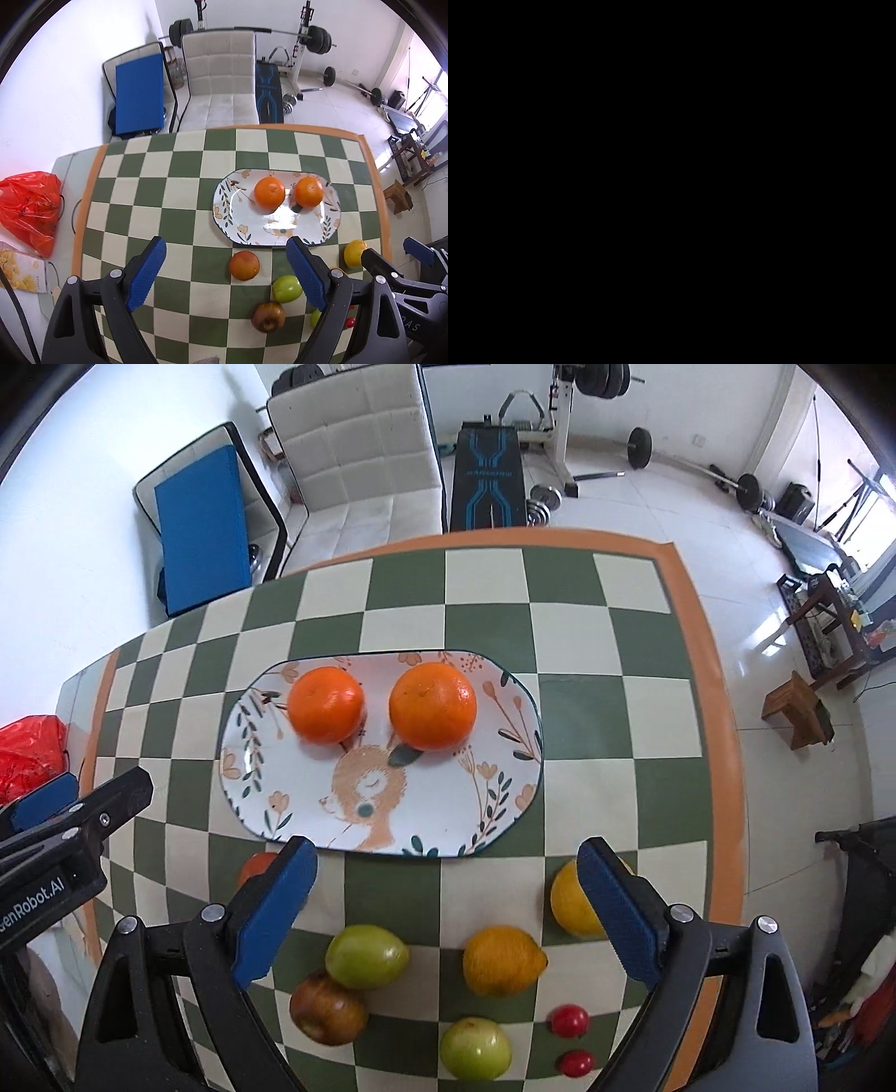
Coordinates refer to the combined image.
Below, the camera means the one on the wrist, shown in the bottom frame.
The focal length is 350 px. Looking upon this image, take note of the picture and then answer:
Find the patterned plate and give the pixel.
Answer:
(448, 812)

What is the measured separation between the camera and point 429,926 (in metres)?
0.250

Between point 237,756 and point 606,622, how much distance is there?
37.6 cm

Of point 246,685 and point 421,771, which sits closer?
point 421,771

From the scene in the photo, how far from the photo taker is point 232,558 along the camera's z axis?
2.252ft

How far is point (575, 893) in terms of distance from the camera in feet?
0.661

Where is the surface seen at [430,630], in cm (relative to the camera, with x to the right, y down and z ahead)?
(-1.4, -10.5, 31.1)

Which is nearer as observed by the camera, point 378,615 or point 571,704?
point 571,704

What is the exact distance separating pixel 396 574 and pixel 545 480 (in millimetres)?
1657

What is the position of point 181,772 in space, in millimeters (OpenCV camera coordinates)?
(-304, 33, 312)

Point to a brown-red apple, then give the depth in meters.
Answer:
(328,1008), 0.192 meters

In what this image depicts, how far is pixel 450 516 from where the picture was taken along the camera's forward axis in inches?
44.39

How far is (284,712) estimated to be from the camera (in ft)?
0.980

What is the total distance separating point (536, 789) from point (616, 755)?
0.088 metres

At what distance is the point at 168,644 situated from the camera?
36.5 cm

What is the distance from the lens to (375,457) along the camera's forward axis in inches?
26.38

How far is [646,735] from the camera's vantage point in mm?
265

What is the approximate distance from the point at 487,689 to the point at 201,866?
1.118 ft

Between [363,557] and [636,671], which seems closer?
[636,671]
